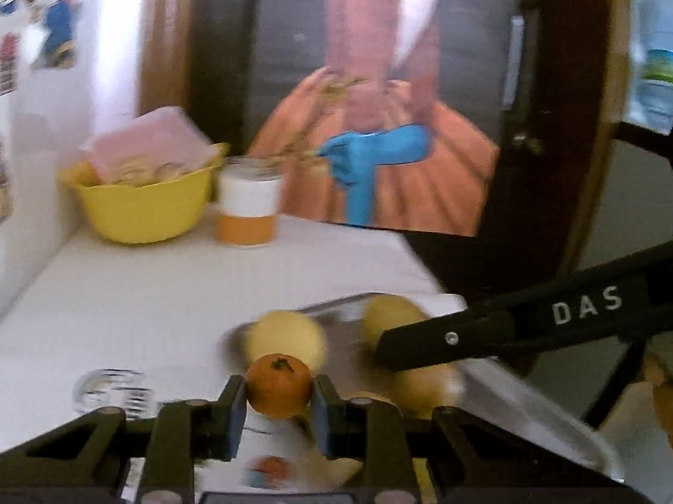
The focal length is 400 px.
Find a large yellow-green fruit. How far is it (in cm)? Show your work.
Location: (294, 334)
Edges: (247, 333), (327, 345)
Span in pixels = sqrt((327 - 247)**2 + (345 - 333)**2) = 81 px
Actual span ~ 5.9 cm
Distance = focal length * actual span / span in pixels = 400 * 5.9 / 81 = 29.1 cm
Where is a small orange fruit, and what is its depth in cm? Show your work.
Location: (279, 380)
Edges: (279, 354), (279, 418)
Span in pixels = 418 - 354 = 64 px
Actual span ~ 2.6 cm
Distance = focal length * actual span / span in pixels = 400 * 2.6 / 64 = 16.2 cm
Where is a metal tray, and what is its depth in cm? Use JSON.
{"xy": [496, 394], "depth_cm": 29.2}
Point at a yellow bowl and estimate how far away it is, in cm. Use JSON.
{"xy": [121, 213], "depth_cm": 42.8}
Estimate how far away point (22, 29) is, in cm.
27.0
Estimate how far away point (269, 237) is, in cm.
52.2
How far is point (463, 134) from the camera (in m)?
0.796
